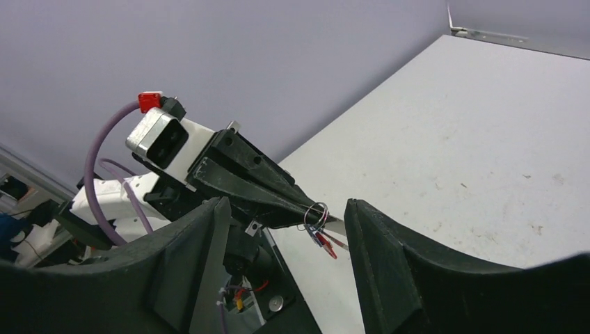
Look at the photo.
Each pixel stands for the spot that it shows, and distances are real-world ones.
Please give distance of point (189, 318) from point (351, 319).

Roughly 44.6 cm in a straight line.

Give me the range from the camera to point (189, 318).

9.2 cm.

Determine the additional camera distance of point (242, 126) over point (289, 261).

My estimate is 15.5 cm.

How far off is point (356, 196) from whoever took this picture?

I'd say 62.7 cm.

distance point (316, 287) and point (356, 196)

Somewhere around 19.9 cm.

